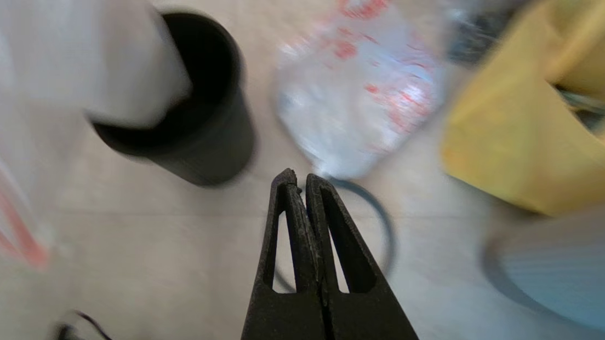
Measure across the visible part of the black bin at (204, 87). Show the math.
Actual size ≈ 21.5 cm
Edge pixels: (157, 163), (234, 42)
Size in the image = √((234 − 157)² + (163 − 42)²) = 143 px
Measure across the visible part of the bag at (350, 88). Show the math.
Actual size ≈ 28.3 cm
Edge pixels: (291, 135), (417, 36)
Size in the image = √((417 − 291)² + (135 − 36)²) = 160 px
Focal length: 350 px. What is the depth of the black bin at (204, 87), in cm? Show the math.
Depth = focal length × actual size ÷ size in the image = 350 × 21.5 ÷ 143 = 52.6 cm
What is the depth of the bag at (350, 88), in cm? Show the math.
Depth = focal length × actual size ÷ size in the image = 350 × 28.3 ÷ 160 = 61.9 cm
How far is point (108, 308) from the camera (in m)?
0.736
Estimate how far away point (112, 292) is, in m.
0.743
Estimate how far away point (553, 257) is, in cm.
44.1
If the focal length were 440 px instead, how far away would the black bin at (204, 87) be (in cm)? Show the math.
Depth = focal length × actual size ÷ size in the image = 440 × 21.5 ÷ 143 = 66.2 cm
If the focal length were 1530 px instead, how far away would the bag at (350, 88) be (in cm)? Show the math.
Depth = focal length × actual size ÷ size in the image = 1530 × 28.3 ÷ 160 = 270.6 cm
